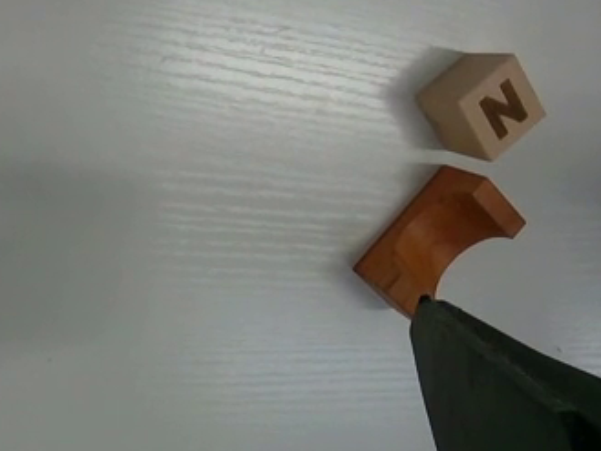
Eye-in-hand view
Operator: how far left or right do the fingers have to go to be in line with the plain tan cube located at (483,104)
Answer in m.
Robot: right: 0.103 metres
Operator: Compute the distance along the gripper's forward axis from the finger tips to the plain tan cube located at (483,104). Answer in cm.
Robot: around 12.3 centimetres
